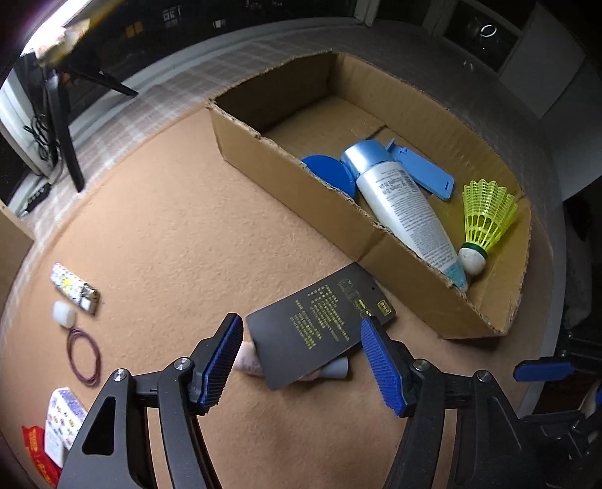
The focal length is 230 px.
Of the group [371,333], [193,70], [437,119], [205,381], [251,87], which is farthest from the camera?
[193,70]

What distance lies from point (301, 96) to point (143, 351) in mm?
277

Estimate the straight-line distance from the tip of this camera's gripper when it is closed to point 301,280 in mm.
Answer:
39

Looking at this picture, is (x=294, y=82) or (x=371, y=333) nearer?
(x=371, y=333)

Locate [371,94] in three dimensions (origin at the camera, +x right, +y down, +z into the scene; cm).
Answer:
(7.8, -17.9, 20.2)

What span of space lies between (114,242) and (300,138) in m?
0.197

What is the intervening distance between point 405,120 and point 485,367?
0.880ft

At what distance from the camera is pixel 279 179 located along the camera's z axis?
0.150 meters

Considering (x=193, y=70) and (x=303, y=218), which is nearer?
(x=303, y=218)

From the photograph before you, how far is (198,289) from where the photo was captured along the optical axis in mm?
156

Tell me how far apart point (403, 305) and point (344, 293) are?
53 millimetres

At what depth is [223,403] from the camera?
133 mm

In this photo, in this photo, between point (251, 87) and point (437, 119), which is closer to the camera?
point (251, 87)

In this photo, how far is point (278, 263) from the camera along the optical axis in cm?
16.8

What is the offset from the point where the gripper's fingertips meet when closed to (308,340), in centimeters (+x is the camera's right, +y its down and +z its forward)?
(0.4, 1.7, 0.5)

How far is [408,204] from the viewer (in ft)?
0.502

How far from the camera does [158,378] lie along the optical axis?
0.204ft

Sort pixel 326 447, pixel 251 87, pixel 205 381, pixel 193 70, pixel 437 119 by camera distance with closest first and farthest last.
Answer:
pixel 205 381 → pixel 326 447 → pixel 251 87 → pixel 437 119 → pixel 193 70

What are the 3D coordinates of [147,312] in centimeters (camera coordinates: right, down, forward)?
(-11.8, 4.3, 14.6)

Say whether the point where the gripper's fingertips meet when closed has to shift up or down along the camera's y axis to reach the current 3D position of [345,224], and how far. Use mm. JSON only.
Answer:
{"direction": "up", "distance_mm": 54}

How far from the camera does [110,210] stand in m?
0.167

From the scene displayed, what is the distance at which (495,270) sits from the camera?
0.475 ft

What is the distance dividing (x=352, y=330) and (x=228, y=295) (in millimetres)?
88

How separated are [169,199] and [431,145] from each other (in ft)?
0.884

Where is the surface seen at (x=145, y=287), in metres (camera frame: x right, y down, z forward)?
(-0.123, 0.025, 0.152)

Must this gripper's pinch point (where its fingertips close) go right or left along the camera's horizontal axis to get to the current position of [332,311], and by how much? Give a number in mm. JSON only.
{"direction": "right", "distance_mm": 20}

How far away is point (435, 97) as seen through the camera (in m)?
0.277
